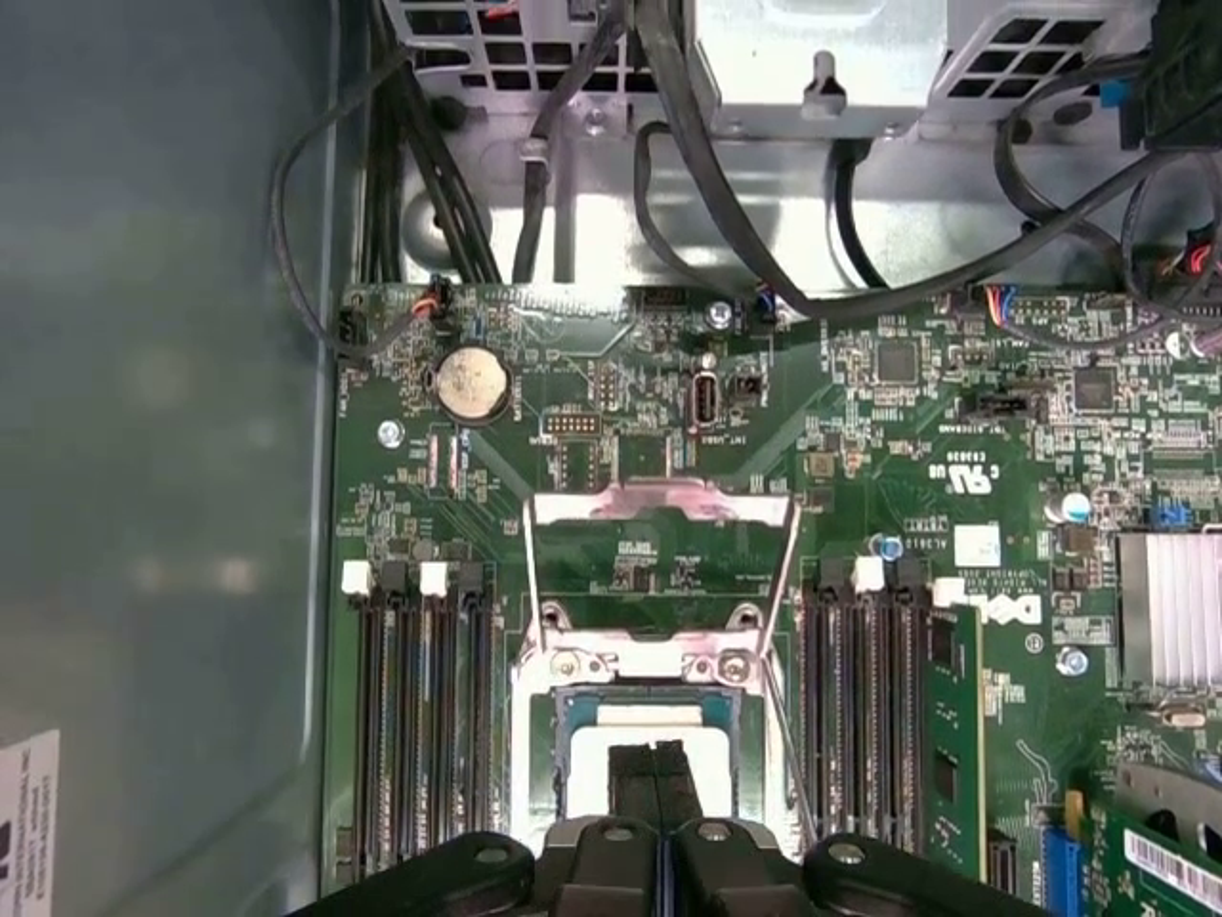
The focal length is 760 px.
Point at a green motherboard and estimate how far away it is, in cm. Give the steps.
Position in the image: (825, 545)
Edge pixels: (334, 585), (1142, 607)
Size in pixels = √((1142 − 334)² + (607 − 585)²) = 808 px
Physical size ≈ 22.1 cm
Distance = focal length × physical size / size in pixels = 760 × 22.1 / 808 = 20.8 cm
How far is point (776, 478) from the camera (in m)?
0.218
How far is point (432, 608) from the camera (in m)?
0.207
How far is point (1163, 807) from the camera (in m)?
0.177
